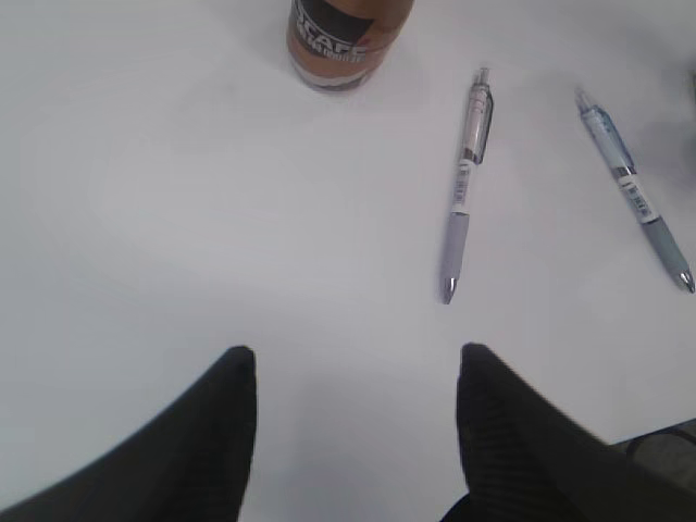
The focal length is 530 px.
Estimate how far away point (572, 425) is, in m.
0.085
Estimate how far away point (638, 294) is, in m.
0.334
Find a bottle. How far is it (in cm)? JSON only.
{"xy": [339, 38], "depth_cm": 23.9}
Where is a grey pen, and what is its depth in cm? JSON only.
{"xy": [598, 122], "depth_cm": 33.5}
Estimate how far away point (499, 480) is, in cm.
9.3
